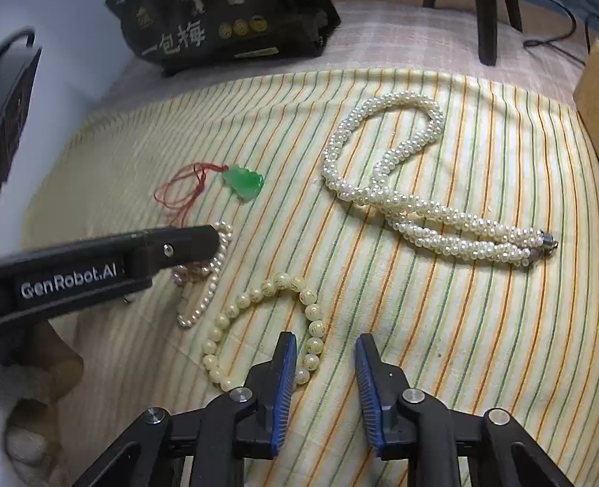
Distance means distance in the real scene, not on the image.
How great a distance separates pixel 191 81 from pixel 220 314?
0.254m

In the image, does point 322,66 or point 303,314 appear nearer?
point 303,314

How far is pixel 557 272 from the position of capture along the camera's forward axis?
0.094 metres

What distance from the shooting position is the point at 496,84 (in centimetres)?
14.1

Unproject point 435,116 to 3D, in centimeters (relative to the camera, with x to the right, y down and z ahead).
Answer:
(7.8, -7.7, 14.5)

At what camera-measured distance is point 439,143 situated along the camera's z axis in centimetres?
14.0

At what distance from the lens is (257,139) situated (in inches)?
7.18

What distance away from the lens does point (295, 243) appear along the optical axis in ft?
0.471

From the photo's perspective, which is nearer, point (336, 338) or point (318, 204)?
point (336, 338)

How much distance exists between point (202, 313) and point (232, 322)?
2.0 centimetres

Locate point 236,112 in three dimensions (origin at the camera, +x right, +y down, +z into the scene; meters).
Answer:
(-0.049, -0.100, 0.201)

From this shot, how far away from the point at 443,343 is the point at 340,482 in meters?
0.076

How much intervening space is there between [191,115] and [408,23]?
22.0 centimetres

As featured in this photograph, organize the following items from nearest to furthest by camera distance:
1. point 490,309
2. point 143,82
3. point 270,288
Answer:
point 490,309 → point 270,288 → point 143,82

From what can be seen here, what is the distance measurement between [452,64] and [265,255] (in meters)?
0.195

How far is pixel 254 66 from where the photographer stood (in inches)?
9.07

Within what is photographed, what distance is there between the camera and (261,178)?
16.8cm

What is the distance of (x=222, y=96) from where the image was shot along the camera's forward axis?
0.716 feet

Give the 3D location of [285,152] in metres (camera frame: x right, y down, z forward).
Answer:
(-0.009, -0.055, 0.170)

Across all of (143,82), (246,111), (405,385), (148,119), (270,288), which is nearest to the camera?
(405,385)

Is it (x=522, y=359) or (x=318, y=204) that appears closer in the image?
(x=522, y=359)

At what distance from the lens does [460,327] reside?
10.3 centimetres

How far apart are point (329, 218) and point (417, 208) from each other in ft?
0.141
